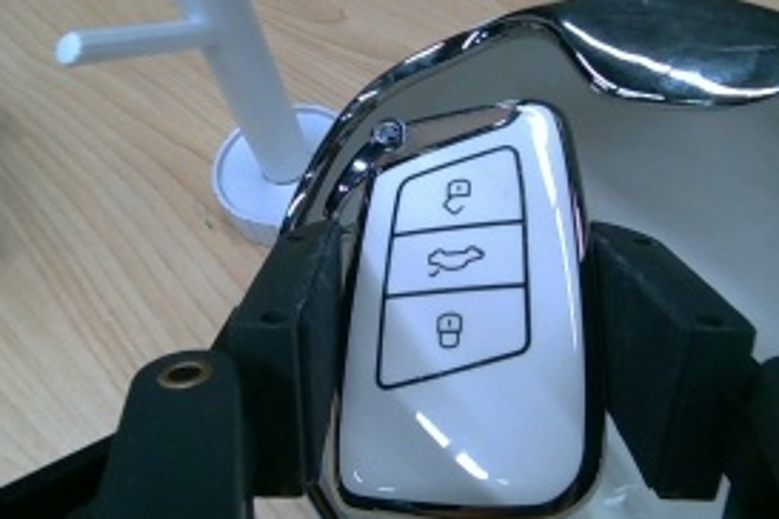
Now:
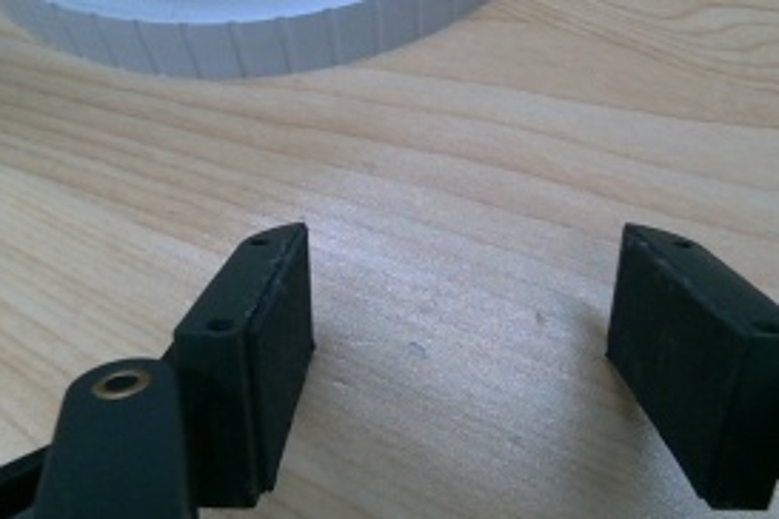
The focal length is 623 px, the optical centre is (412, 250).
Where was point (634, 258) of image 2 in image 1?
on the gripper
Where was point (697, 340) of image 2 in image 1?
on the gripper
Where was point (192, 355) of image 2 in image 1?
on the gripper
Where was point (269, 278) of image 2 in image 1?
on the gripper
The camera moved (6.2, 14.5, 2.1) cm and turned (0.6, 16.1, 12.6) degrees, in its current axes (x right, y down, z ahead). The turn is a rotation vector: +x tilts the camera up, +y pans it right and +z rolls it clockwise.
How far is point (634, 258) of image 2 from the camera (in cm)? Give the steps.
In image 1: it moves with the camera, so can't triangulate
Estimated depth ≈ 8.7 cm
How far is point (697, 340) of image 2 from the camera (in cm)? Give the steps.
In image 1: it moves with the camera, so can't triangulate
Estimated depth ≈ 7.3 cm
